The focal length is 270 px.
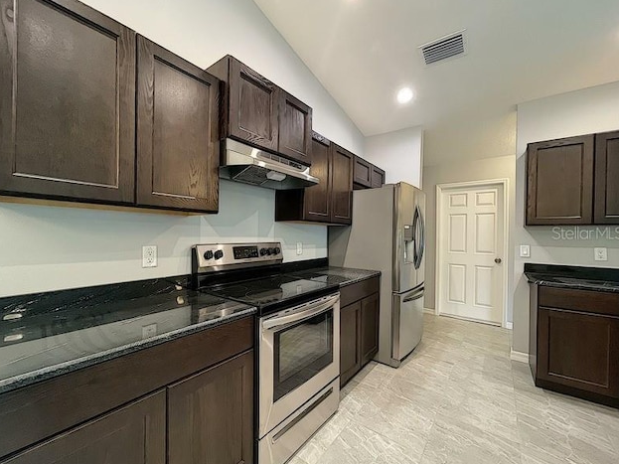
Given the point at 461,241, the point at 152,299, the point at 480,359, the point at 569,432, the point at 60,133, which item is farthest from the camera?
the point at 461,241

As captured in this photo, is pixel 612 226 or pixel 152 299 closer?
pixel 152 299

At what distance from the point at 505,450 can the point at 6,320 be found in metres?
2.76

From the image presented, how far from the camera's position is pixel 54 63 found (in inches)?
40.3

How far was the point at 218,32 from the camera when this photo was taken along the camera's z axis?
1997 mm

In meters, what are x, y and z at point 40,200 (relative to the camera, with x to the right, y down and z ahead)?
(-1.07, -0.13, 1.06)

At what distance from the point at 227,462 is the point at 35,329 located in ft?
3.32

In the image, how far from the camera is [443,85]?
2.87 metres

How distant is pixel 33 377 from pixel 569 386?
133 inches

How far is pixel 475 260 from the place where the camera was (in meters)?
4.24

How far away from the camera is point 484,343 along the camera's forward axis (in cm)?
337

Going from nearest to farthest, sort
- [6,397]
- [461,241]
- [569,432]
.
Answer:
[6,397] < [569,432] < [461,241]

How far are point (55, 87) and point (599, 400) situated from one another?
13.0 ft

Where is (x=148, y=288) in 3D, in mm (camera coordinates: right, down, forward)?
(-947, 334, 1572)

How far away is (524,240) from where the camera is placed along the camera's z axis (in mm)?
2857

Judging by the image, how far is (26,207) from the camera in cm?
120

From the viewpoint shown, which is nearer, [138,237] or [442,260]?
[138,237]

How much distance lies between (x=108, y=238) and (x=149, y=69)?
89 cm

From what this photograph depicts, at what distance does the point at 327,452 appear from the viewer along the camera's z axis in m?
1.66

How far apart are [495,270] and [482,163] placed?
1648 mm

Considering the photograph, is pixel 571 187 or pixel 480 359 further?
pixel 480 359

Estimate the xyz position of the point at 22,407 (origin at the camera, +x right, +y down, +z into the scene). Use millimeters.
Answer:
(-782, 479, 727)

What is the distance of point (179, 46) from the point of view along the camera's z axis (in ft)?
5.79
